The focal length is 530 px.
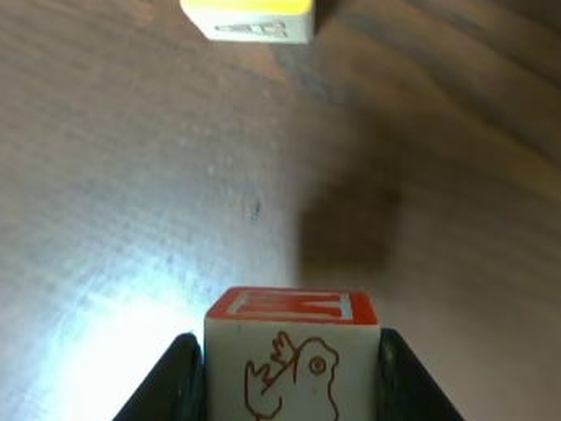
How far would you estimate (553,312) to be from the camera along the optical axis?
0.150 meters

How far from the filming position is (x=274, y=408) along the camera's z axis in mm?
85

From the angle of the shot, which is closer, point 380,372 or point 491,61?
point 380,372

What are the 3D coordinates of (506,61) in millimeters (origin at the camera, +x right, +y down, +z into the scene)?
(62, -41, 144)

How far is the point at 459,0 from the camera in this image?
0.143 metres

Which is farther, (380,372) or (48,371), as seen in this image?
(48,371)

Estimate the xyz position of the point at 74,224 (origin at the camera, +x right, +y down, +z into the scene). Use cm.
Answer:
(-6.1, 0.4, 15.6)

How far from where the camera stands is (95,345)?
0.159m

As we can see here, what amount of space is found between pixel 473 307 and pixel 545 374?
0.028 m

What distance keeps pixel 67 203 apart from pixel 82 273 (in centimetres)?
2.1

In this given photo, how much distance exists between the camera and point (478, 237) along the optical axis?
0.149 m

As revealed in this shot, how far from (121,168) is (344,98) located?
0.067 meters

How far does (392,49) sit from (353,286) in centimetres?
6.8

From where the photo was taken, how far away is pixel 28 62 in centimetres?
15.2

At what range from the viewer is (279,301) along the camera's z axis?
0.339ft

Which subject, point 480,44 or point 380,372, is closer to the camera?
point 380,372

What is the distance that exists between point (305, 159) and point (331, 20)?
0.129ft

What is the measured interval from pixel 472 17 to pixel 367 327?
10.0cm

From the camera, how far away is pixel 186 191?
0.502ft

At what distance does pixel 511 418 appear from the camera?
0.503 feet

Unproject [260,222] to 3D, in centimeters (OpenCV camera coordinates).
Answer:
(-0.6, 0.3, 15.2)
